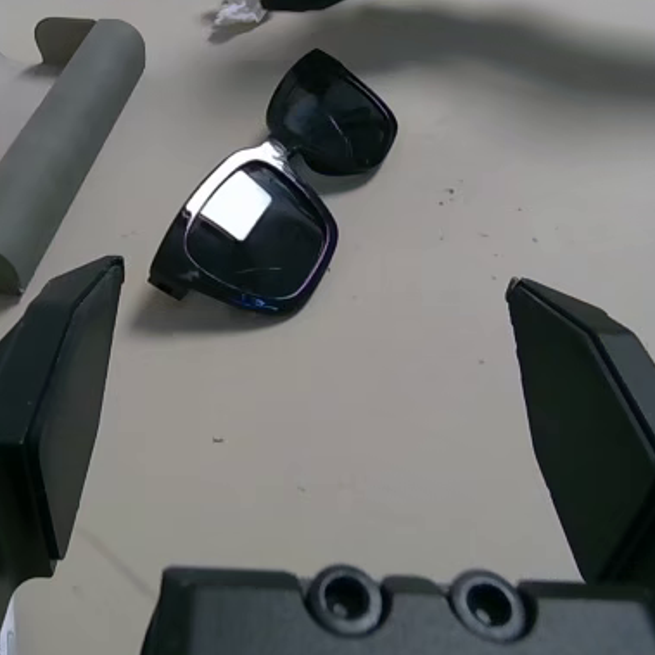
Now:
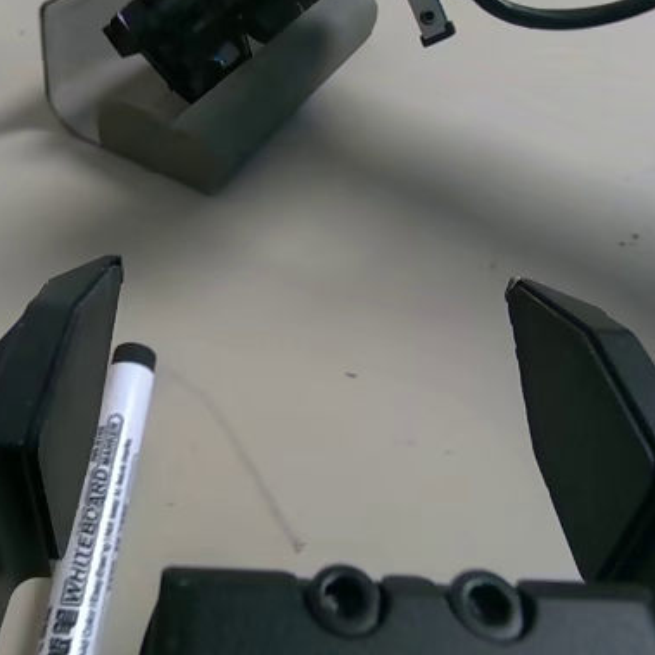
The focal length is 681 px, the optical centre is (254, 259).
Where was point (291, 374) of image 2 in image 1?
[164, 461]
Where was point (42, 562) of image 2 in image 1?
on the gripper
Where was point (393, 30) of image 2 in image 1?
[164, 56]
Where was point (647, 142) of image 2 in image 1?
[432, 98]
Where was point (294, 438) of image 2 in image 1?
[188, 531]
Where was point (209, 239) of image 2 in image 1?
hidden
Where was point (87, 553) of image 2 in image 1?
out of view
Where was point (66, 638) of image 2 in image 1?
out of view
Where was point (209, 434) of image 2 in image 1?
[98, 564]
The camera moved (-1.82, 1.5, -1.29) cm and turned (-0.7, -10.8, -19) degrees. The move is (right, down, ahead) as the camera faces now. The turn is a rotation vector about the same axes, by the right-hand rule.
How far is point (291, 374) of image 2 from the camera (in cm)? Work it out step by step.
Match in image 1: (164, 461)
Lens distortion: small
Without the rotation = (164, 461) rotated by (0.7, 10.8, 19) degrees = (232, 430)
Disparity in x = 232 - 291 = -59 px
Pixels from centre = 232 - 254 = -22 px
Depth = (focal length * move right - pixels from centre * move ahead) / disparity = (681 * (-1.82) - (-22) * (-1.29)) / (-59) = (-1239.42 - 28.38) / (-59) = -1267.8 / (-59) = 21.5 cm
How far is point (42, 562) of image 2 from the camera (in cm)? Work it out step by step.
Match in image 1: it moves with the camera, so can't triangulate
Estimated depth: about 8.9 cm
